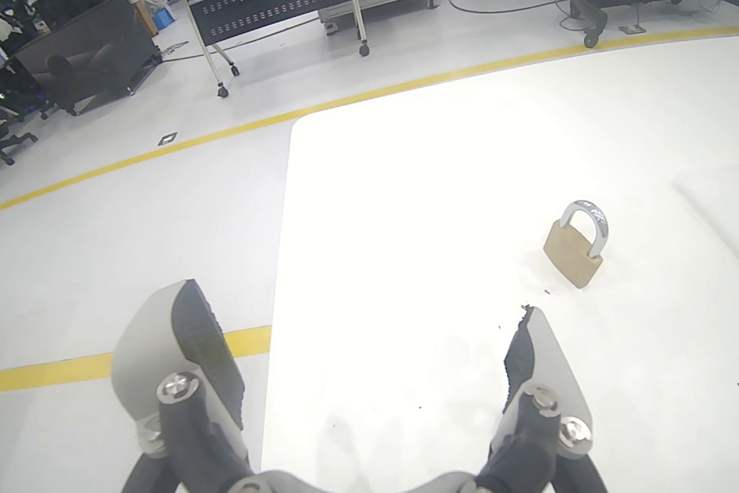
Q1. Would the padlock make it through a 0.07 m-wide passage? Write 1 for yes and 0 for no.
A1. 1

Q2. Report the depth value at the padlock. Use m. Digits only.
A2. 0.236

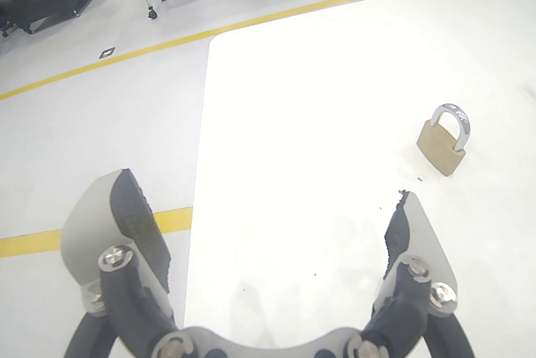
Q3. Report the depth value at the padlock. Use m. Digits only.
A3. 0.236

